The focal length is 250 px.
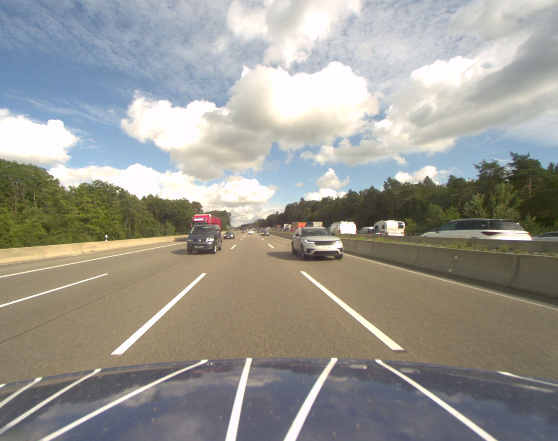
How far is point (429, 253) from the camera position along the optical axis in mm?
9534

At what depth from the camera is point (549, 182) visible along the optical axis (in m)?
55.8

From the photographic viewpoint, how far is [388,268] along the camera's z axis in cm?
1041

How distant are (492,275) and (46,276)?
582 inches

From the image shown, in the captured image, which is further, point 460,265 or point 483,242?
point 483,242

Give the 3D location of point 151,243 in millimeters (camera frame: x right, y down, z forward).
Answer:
(-16458, 2900, 30277)

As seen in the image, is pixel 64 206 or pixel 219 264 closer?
pixel 219 264

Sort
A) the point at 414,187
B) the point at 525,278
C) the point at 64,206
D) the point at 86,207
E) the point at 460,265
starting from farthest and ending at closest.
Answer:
the point at 414,187, the point at 86,207, the point at 64,206, the point at 460,265, the point at 525,278

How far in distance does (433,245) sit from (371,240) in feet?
15.3

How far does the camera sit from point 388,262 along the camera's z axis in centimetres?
1169

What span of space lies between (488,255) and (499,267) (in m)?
1.28

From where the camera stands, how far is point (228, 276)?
9023 mm

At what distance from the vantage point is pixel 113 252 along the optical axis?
19191 millimetres

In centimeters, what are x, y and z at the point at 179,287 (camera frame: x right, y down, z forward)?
(-302, 201, 707)

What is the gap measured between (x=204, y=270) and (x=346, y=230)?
61.5 ft

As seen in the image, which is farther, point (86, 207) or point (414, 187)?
point (414, 187)

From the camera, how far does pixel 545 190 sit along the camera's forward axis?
2058 inches

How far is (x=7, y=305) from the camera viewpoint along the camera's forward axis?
5177mm

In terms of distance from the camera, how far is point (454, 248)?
33.3 ft

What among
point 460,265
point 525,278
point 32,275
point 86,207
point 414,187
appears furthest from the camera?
point 414,187

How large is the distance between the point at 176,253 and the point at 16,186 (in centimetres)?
6594

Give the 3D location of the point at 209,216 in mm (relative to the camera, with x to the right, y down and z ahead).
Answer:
(-10900, -636, 37582)

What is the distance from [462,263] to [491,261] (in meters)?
0.88
